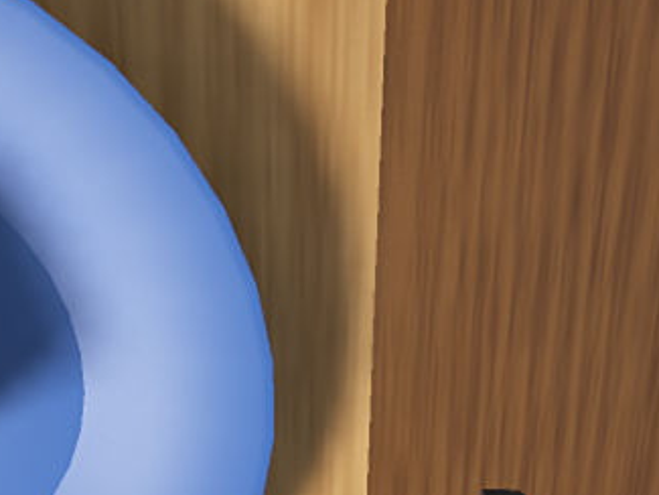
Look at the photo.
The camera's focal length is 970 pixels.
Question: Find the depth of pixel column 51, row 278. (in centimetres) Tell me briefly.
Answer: About 22.6cm.

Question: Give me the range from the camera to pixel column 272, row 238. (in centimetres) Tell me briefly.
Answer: The camera is 23.1cm from pixel column 272, row 238.

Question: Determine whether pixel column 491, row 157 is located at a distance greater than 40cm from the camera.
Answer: No

